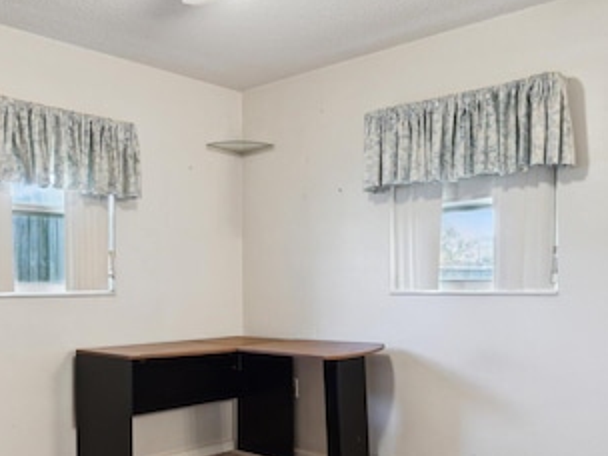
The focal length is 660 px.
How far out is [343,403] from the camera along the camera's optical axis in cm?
330

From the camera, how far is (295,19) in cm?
332

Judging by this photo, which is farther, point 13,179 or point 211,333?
point 211,333

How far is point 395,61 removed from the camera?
12.4ft

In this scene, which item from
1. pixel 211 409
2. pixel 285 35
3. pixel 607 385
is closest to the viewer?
pixel 607 385

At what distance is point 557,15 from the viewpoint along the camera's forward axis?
127 inches

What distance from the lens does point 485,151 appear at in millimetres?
3257

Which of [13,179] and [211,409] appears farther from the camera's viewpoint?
[211,409]

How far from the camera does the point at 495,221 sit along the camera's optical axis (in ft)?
11.0

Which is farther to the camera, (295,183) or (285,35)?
(295,183)

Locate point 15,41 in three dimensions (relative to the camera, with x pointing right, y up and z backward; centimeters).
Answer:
(-147, 94, -339)

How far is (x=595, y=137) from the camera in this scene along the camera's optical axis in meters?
3.06

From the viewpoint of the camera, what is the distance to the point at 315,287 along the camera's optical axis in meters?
4.06

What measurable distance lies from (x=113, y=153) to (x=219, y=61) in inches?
32.0

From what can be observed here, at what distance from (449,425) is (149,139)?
7.75 feet

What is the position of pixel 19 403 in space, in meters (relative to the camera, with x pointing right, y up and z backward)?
(-1.46, -0.89, -3.24)

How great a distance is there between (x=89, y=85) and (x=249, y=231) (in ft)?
4.54

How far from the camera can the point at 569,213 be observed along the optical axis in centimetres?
310

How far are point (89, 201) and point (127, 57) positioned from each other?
2.83 ft

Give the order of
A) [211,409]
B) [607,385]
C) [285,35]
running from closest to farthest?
1. [607,385]
2. [285,35]
3. [211,409]

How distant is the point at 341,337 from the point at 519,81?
5.51ft

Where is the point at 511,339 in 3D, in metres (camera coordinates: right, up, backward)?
(1.00, -0.54, -3.23)

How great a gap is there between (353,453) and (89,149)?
2150 mm
